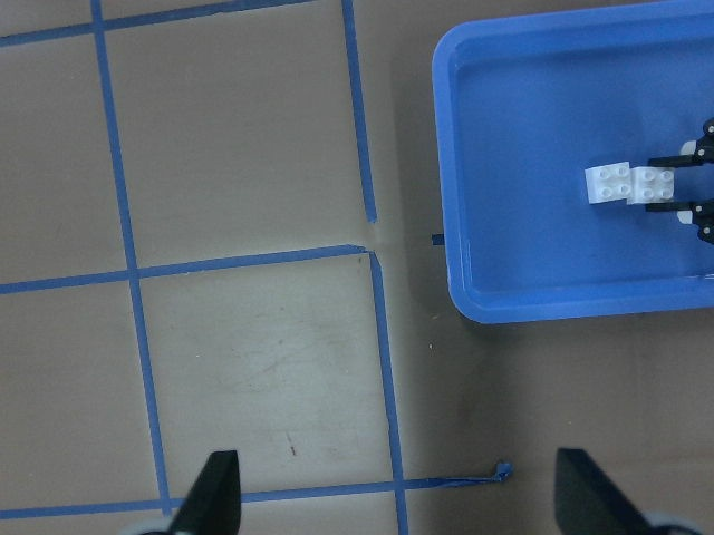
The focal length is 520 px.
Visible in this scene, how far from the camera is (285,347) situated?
20.16 inches

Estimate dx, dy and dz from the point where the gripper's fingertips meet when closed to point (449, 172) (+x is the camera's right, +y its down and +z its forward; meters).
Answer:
(0.066, -0.144, 0.297)

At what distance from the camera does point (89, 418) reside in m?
0.530

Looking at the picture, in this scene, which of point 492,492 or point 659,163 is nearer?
point 659,163

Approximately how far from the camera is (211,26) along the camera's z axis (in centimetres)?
49.0

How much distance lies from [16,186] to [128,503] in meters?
0.342

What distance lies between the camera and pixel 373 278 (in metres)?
0.501

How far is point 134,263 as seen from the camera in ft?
1.685

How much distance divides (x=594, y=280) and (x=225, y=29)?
0.421 meters

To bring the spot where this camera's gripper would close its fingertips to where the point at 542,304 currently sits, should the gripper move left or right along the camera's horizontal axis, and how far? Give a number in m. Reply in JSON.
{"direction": "right", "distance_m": 0.152}

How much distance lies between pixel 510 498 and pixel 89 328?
17.86 inches

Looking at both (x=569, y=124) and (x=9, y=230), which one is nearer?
(x=569, y=124)

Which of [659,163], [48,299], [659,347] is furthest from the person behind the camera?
[48,299]

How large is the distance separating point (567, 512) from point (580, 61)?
444mm

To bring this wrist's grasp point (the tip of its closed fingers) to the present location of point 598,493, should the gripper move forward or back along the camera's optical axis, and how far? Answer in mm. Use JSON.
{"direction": "back", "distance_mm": 41}

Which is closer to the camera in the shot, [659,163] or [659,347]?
[659,163]

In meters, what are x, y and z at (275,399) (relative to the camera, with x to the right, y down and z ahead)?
(-0.085, 0.130, 0.517)

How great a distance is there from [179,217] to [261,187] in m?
0.087

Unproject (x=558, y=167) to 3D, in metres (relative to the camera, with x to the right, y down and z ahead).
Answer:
(0.184, -0.095, 0.481)

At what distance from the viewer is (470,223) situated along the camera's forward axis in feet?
1.607

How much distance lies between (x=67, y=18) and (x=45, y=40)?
31 millimetres

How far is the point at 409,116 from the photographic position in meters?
0.486

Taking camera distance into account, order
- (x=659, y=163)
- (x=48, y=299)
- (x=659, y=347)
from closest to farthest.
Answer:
(x=659, y=163) < (x=659, y=347) < (x=48, y=299)

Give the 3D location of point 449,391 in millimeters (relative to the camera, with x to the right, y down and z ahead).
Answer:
(87, 120, 506)

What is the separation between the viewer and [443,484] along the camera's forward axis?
0.513 m

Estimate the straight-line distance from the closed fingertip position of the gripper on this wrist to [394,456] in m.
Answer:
0.377

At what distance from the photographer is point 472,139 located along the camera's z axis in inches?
19.01
